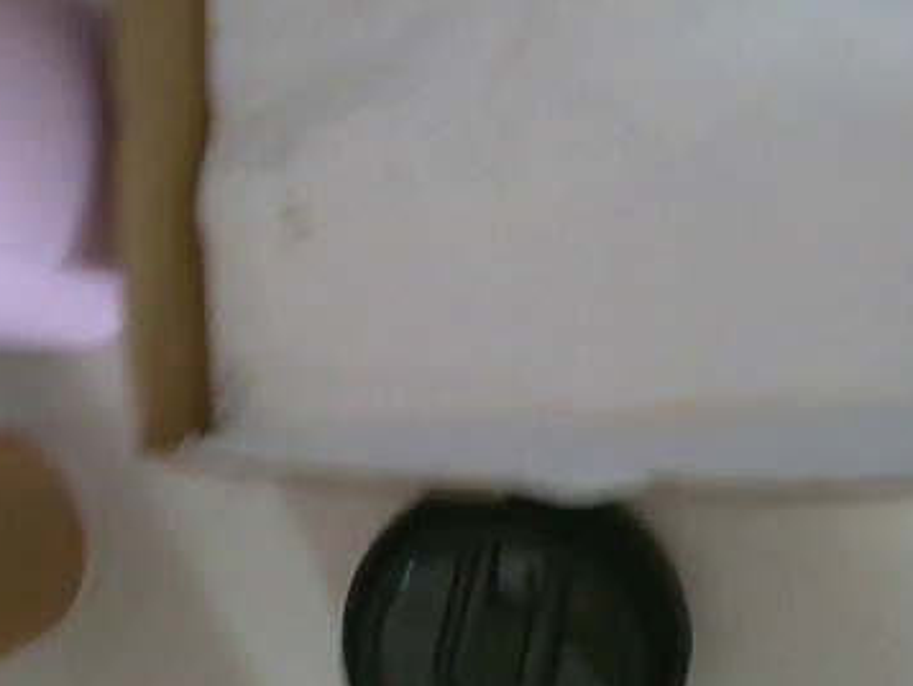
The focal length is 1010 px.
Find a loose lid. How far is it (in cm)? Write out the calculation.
Position in the image: (517, 648)
Edge pixels: (344, 647), (685, 670)
Size in pixels = √((685 − 344)² + (670 − 647)²) = 342 px
Actual size ≈ 8.5 cm
Distance from the camera = focal length × actual size ÷ size in pixels = 1010 × 8.5 ÷ 342 = 25.1 cm
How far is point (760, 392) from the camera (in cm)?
22.9
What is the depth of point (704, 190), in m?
0.23
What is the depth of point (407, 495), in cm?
27.7
